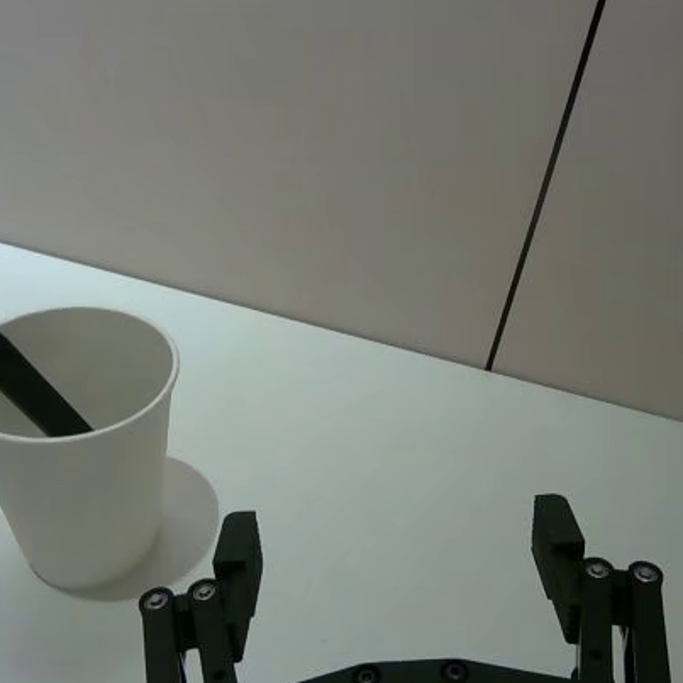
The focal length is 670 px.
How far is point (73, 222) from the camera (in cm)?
51.9
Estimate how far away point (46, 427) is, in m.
0.29
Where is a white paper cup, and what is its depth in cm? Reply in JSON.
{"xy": [82, 497], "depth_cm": 26.8}
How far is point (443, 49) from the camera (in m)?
0.39
